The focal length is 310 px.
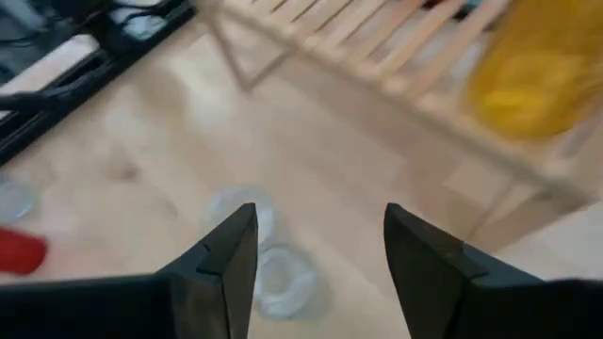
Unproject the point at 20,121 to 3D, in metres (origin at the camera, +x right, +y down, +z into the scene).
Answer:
(-0.465, -0.078, 0.504)

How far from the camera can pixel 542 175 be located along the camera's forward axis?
0.172 metres

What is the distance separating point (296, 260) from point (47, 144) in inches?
18.27

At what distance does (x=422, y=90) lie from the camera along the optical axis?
0.212 metres

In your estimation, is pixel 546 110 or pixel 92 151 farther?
pixel 92 151

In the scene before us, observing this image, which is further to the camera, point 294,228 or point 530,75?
point 294,228

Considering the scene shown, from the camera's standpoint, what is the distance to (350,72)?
0.232 metres

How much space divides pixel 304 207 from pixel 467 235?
0.180 meters

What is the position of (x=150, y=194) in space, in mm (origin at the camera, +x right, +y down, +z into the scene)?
(-206, 36, 418)

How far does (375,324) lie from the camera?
302mm

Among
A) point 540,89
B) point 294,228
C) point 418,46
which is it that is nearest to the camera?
point 540,89

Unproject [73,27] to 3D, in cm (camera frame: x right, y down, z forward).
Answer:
(-35.1, -21.6, 46.7)

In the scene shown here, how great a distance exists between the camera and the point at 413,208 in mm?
345

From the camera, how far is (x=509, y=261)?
30.3 centimetres

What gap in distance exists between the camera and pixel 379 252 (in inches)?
13.02

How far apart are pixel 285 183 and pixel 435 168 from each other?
0.182 meters

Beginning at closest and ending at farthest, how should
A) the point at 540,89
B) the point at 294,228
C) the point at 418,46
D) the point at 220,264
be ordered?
the point at 220,264 < the point at 540,89 < the point at 418,46 < the point at 294,228

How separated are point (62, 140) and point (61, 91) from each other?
0.080m

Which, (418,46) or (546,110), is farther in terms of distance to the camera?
(418,46)

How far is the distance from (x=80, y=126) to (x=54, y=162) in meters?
0.069

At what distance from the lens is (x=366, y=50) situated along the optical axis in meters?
0.238

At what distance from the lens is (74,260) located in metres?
0.395

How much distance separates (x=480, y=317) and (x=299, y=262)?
0.298 m
